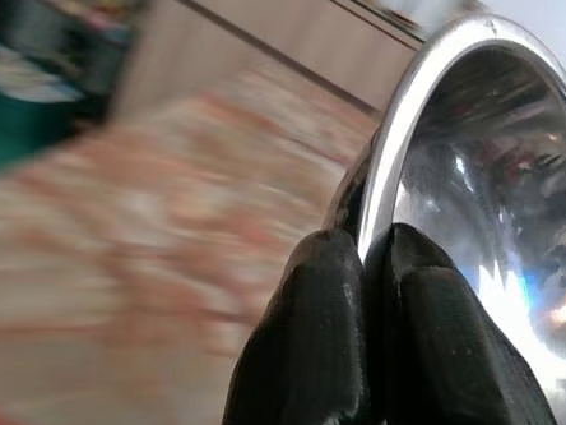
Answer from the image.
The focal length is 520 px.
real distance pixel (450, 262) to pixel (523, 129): 11cm
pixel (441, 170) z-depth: 17cm
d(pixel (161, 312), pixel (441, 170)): 21cm
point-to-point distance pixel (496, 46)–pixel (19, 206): 30cm
